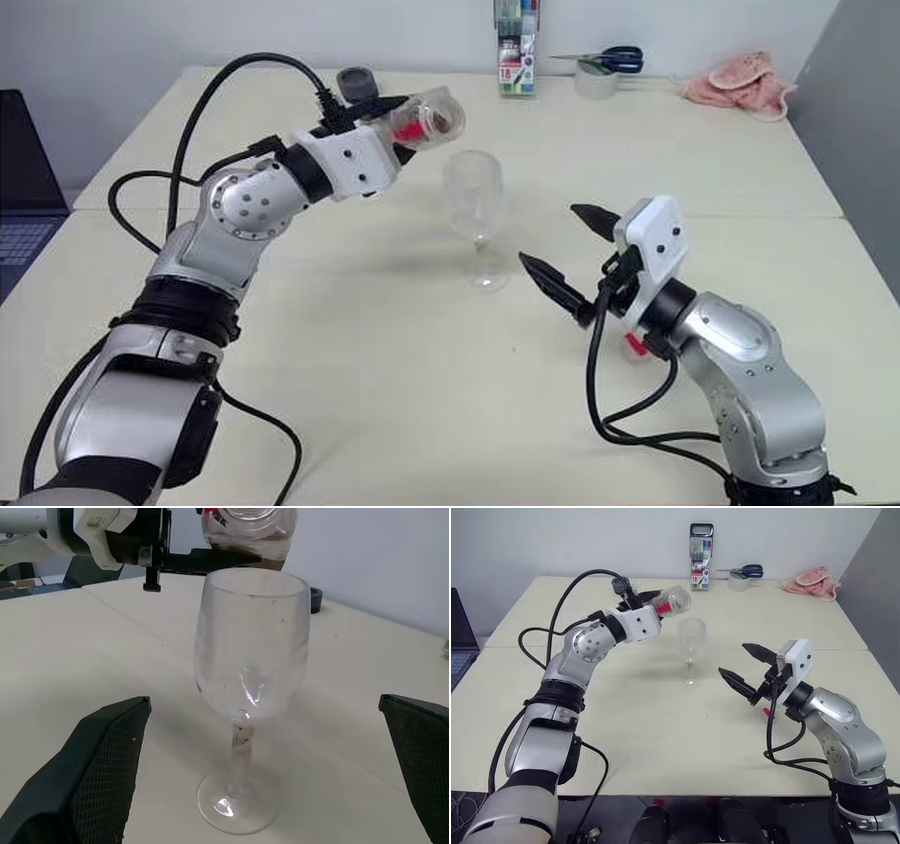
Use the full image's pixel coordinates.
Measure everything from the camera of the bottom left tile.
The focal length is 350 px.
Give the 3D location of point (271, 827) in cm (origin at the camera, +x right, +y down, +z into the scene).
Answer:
(3.5, 11.4, 25.8)

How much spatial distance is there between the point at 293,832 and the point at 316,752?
0.305ft

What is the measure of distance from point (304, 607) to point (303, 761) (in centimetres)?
16.9

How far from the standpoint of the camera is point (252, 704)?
0.215 m

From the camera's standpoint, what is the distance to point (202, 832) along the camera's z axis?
0.253 m

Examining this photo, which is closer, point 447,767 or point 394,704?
point 447,767

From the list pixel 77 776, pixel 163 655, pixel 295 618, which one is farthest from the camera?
pixel 163 655

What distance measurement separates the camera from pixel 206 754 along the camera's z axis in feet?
1.058

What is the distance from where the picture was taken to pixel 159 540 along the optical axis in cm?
24.3

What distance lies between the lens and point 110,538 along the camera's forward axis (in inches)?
9.33

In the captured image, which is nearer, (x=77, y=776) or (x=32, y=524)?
(x=77, y=776)

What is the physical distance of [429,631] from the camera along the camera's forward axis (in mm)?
618

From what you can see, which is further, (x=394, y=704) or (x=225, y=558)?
(x=225, y=558)

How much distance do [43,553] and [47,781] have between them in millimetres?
270

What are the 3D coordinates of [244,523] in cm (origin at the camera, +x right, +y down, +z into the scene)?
(1.3, -9.7, 21.8)

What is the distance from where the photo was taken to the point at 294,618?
0.197 meters

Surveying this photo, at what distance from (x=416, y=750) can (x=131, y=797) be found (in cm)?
7.1

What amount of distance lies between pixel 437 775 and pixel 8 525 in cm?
29.7

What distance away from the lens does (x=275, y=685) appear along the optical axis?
0.211 meters

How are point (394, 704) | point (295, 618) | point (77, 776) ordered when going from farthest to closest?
point (295, 618) → point (394, 704) → point (77, 776)

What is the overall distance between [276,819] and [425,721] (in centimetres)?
20.9

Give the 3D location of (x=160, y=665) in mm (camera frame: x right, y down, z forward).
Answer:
(-85, -14, 462)

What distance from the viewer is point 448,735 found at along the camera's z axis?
0.236ft
